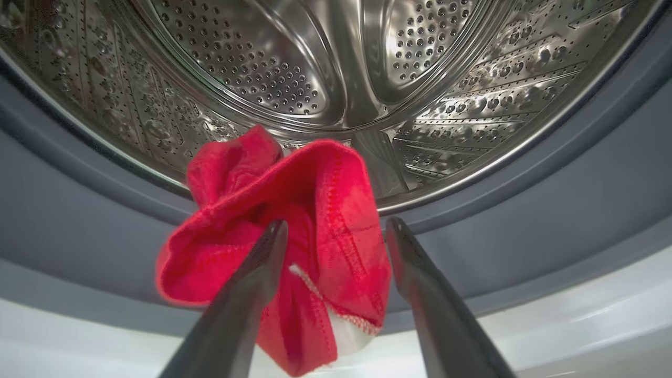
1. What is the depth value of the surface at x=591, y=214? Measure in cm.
Roughly 13.0 cm.
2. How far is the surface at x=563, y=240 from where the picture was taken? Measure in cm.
Roughly 13.2 cm.
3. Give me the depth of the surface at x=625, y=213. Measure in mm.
Roughly 120 mm.
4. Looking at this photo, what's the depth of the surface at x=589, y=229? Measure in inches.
Roughly 5.0 in.
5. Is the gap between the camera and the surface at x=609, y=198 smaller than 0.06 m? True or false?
False.
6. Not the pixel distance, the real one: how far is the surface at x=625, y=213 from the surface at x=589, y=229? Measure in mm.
Roughly 16 mm.
